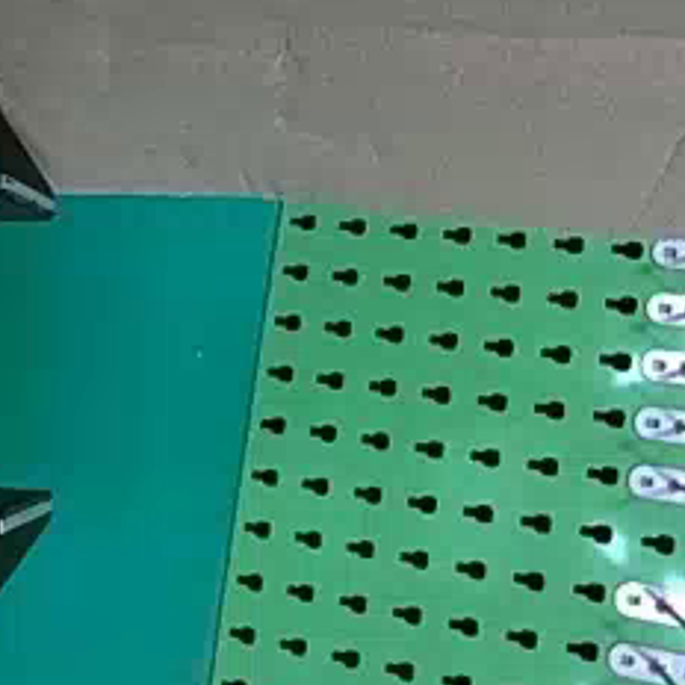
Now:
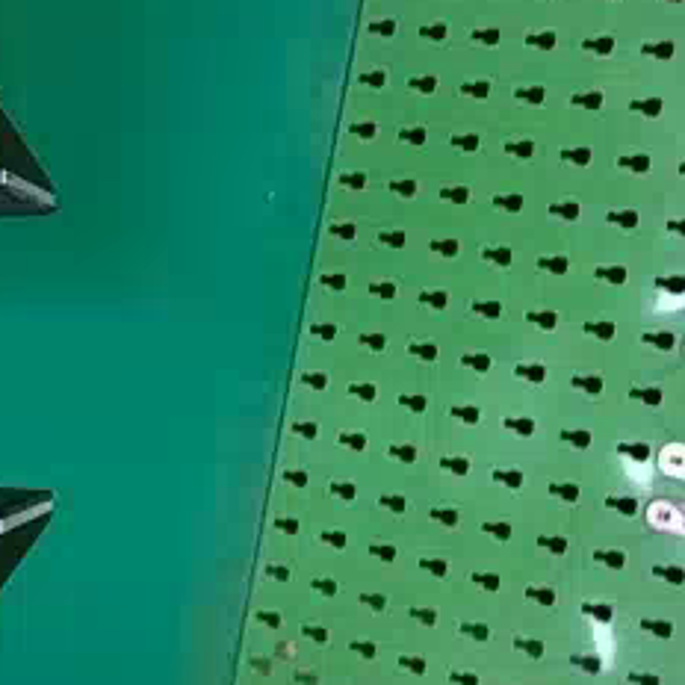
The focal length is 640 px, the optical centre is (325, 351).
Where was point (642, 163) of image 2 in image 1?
[570, 298]
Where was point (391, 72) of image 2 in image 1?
[321, 214]
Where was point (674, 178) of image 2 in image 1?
[601, 312]
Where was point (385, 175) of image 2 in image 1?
[320, 315]
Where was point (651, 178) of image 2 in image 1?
[579, 313]
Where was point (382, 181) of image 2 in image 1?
[317, 321]
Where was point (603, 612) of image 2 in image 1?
out of view
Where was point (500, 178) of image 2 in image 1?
[434, 316]
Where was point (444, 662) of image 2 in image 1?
out of view
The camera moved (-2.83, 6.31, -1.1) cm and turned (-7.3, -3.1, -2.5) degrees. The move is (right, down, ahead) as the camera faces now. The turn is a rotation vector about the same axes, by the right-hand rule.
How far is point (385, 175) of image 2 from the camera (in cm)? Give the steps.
Same point in image 1: (320, 315)
Lens distortion: small
With the camera's turn undone = (320, 315) rotated by (7.3, 3.1, 2.5) degrees = (358, 233)
Shift in y = 233 - 175 = 58 px
Pixels from centre = 233 - 351 = -118 px
Depth = (focal length × move down - pixels from centre × move ahead) / shift = (640 × 6.31 - (-118) × (-1.1)) / 58 = (4038.4 - 129.8) / 58 = 3908.6 / 58 = 67.4 cm
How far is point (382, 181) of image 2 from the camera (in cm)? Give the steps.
Same point in image 1: (317, 321)
Lens distortion: small
With the camera's turn undone = (317, 321) rotated by (7.3, 3.1, 2.5) degrees = (355, 239)
Shift in y = 239 - 181 = 58 px
Pixels from centre = 239 - 351 = -112 px
Depth = (focal length × move down - pixels from centre × move ahead) / shift = (640 × 6.31 - (-112) × (-1.1)) / 58 = (4038.4 - 123.2) / 58 = 3915.2 / 58 = 67.5 cm
